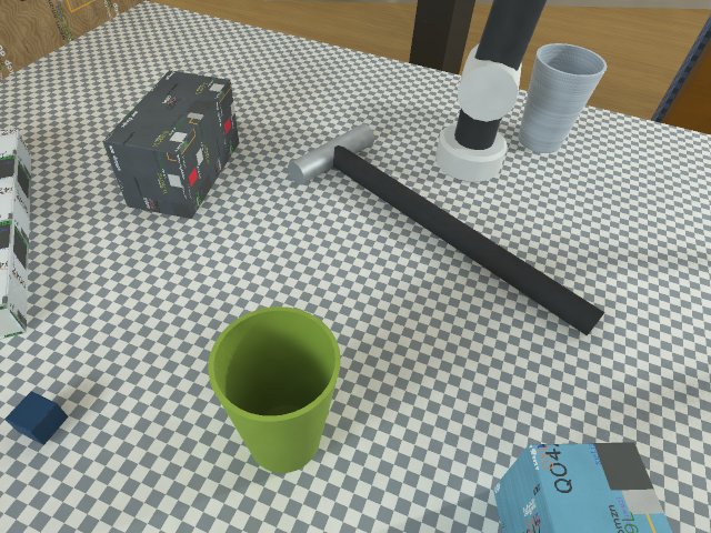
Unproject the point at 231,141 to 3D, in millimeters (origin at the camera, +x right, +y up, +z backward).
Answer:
(-139, 140, -560)

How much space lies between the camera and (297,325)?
1.004ft

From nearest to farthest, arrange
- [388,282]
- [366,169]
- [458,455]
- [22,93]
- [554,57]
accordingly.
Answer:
[458,455] < [388,282] < [366,169] < [554,57] < [22,93]

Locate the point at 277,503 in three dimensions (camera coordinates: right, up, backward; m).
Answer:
(-0.051, -0.156, -0.327)

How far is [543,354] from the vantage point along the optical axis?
1.363 feet

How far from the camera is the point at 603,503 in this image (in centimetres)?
26.3

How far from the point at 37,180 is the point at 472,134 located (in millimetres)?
461

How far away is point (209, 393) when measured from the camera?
37.6 centimetres

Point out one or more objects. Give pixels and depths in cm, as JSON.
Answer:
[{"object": "box", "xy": [174, 143], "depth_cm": 44.6}, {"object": "cup", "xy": [277, 382], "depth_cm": 34.8}, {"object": "hammer", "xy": [443, 225], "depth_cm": 48.0}, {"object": "block", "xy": [37, 418], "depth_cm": 33.3}]

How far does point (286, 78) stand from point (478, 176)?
1.033 feet

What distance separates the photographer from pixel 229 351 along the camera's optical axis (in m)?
0.294

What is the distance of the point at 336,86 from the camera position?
0.684 meters

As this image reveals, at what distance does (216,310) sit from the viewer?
1.398 feet

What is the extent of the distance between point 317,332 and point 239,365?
0.181 feet

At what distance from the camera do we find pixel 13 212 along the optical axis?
44.6 centimetres

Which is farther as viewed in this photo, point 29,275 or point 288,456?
point 29,275

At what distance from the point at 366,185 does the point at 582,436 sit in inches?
12.13

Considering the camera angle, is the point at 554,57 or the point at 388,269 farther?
the point at 554,57
